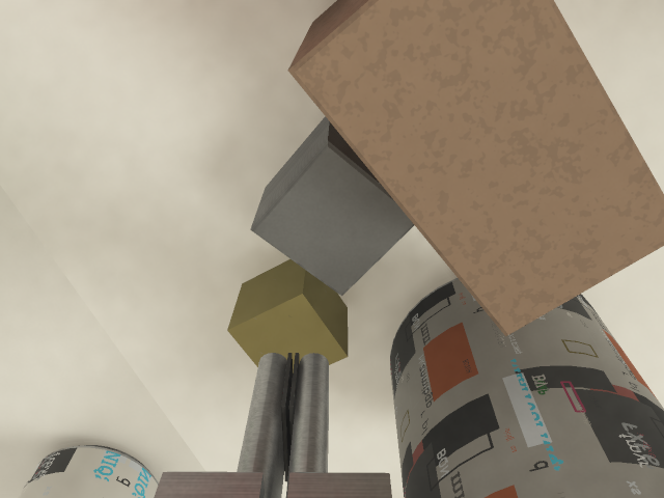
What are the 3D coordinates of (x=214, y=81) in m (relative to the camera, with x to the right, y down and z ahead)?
(-0.033, -0.047, 0.154)

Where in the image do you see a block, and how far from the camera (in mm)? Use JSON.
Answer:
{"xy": [329, 212], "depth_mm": 138}

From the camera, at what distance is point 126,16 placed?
0.481ft

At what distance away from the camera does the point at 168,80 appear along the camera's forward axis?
6.07 inches

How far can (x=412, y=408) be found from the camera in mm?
152

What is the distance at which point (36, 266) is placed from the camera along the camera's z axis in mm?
184

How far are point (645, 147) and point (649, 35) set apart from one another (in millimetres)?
32

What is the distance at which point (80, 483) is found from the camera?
20.3 centimetres

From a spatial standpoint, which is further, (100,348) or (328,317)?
(100,348)

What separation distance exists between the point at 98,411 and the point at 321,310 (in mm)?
112

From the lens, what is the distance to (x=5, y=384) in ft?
0.687

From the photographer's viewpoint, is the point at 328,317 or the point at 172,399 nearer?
the point at 328,317

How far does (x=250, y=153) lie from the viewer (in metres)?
0.164

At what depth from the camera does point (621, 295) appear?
0.184 m

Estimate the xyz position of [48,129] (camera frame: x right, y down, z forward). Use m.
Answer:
(-0.083, -0.035, 0.162)

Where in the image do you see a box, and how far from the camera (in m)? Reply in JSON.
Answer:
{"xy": [490, 143], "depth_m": 0.087}

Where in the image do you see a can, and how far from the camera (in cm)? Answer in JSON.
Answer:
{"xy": [529, 409], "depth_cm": 12.3}

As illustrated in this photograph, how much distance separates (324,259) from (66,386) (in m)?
0.128
